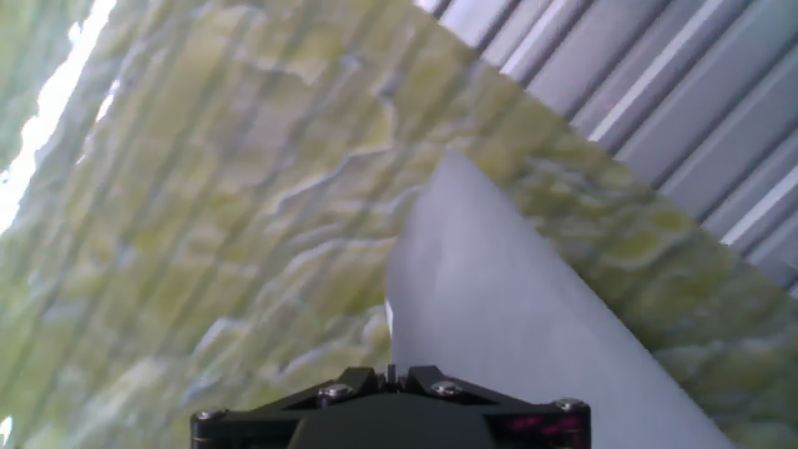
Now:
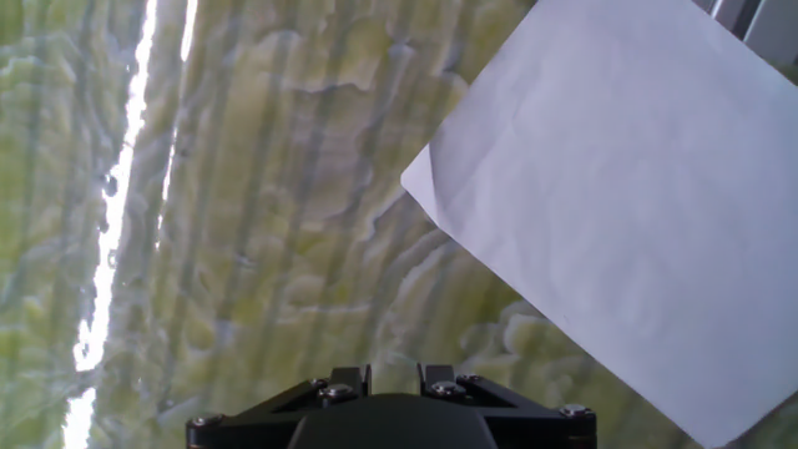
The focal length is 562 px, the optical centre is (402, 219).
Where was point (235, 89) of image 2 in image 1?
[192, 42]
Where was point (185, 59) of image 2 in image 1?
[153, 1]
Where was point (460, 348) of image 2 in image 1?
[325, 329]
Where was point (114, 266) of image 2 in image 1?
[37, 163]
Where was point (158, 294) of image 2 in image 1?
[71, 201]
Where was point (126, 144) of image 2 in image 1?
[79, 56]
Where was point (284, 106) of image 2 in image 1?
[233, 73]
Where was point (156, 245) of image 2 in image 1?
[81, 157]
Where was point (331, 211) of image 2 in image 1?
[248, 179]
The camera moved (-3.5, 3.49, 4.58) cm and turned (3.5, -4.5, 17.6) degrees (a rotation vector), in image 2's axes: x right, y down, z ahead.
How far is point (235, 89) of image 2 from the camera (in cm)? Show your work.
Same point in image 1: (192, 42)
Lens distortion: small
Without the rotation = (192, 42) rotated by (-3.5, 4.5, -17.6) degrees = (206, 145)
Shift in y = 145 - 89 = 56 px
Pixels from centre = 145 - 219 = -74 px
Depth = (focal length · move down - pixels from centre · move ahead) / shift = (562 · 3.49 - (-74) · 4.58) / 56 = (1961.38 - (-338.92)) / 56 = 2300.3 / 56 = 41.1 cm
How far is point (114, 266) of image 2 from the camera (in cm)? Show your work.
Same point in image 1: (37, 163)
Lens distortion: small
Without the rotation = (37, 163) rotated by (-3.5, 4.5, -17.6) degrees = (101, 300)
Shift in y = 300 - 266 = 34 px
Pixels from centre = 300 - 219 = 81 px
Depth = (focal length · move down - pixels from centre · move ahead) / shift = (562 · 3.49 - 81 · 4.58) / 34 = (1961.38 - 370.98) / 34 = 1590.4 / 34 = 46.8 cm
